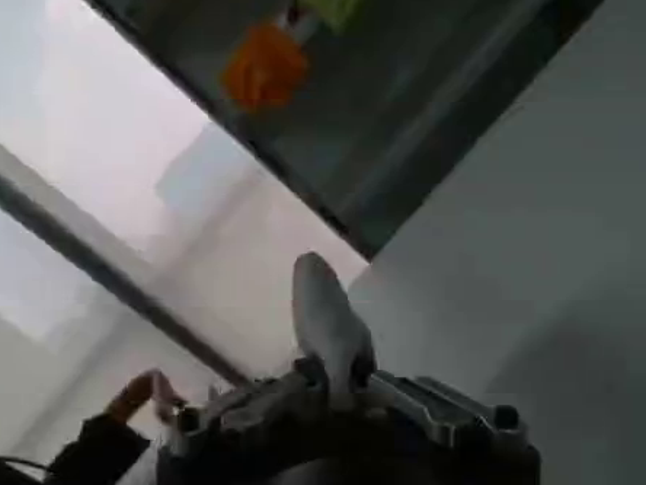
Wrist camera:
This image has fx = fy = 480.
Q: Which lies at the greater depth: the spot at pixel x=408, y=278 or the spot at pixel x=236, y=319? Reply in plain English.
A: The spot at pixel x=236, y=319 is more distant.
Q: Which lies at the greater depth: the spot at pixel x=633, y=287 or the spot at pixel x=141, y=259? Reply in plain English.
A: The spot at pixel x=141, y=259 is more distant.
Q: Which lies at the greater depth: the spot at pixel x=531, y=181 or the spot at pixel x=115, y=251? Reply in plain English.
A: The spot at pixel x=115, y=251 is more distant.
Q: Give the 3D distance separating the spot at pixel x=141, y=259 and the spot at pixel x=531, y=181. (Unit: centimetres) Reply in plain English.
A: 152 cm or so.
Q: Find the distance between the spot at pixel x=485, y=18 and the camera. (Unit: centimetres) Reply in plain English.
A: Roughly 134 cm from the viewpoint.
